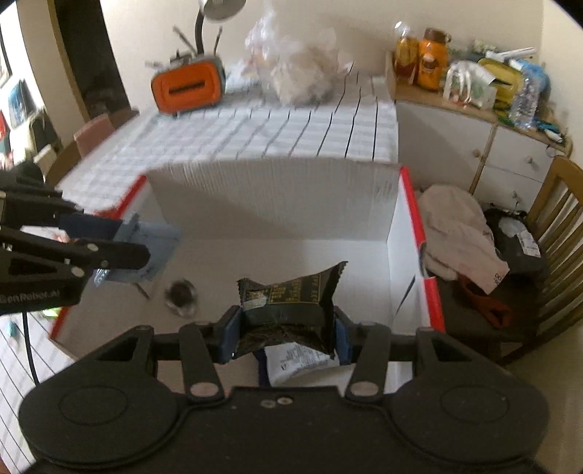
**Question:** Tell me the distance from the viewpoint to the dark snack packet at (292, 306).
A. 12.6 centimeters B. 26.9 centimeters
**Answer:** A

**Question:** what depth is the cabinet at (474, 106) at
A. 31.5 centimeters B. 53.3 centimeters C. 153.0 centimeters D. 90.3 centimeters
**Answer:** B

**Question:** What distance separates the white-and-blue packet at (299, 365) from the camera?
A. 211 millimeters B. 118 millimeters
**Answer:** A

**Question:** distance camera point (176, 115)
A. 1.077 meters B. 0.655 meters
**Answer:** B

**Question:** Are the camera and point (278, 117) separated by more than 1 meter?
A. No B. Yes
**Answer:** A

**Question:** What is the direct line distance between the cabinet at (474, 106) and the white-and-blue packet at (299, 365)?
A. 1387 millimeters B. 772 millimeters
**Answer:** B

